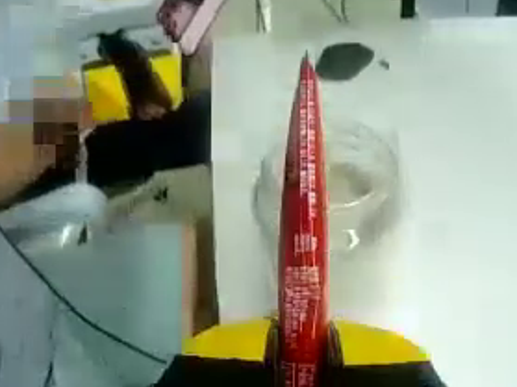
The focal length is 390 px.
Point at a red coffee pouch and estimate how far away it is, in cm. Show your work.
Pixel: (301, 269)
Edge pixels: (278, 291), (327, 293)
Apparent span = √((327 - 278)² + (293 - 291)²) = 49 px
Physical span ≈ 1.3 cm
Depth = focal length · physical span / apparent span = 390 · 1.3 / 49 = 10.3 cm
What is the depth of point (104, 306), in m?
0.42
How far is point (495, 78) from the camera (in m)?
0.55
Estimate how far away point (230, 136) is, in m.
0.46
